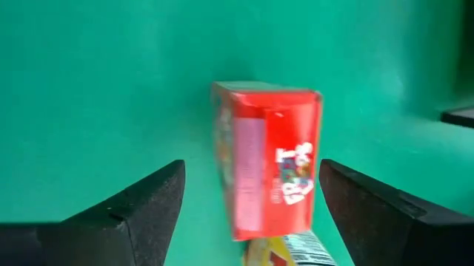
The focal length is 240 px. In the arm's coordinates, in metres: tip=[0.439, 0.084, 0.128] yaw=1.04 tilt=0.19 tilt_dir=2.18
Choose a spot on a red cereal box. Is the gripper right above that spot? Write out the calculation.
Red cereal box: pixel (267, 113)
Going straight down, the gripper lands at: (259, 173)
Error right in the picture: about 0.004 m
Error up in the picture: about 0.028 m
Picture right, in the arm's axes = (cos(yaw), sin(yaw)) = (cos(1.04), sin(1.04)) = (0.506, 0.862)
Picture up, in the arm's axes = (-sin(yaw), cos(yaw)) = (-0.862, 0.506)
Move = error right * picture right + error up * picture up = 0.004 * (0.506, 0.862) + 0.028 * (-0.862, 0.506) = (-0.022, 0.018) m
Target = tip + move = (0.439, 0.084) + (-0.022, 0.018) = (0.417, 0.102) m
Length of the move = sqrt((-0.022)^2 + 0.018^2) = 0.028 m
Lined up (within 0.02 m)? 0.028 >= 0.02, so no
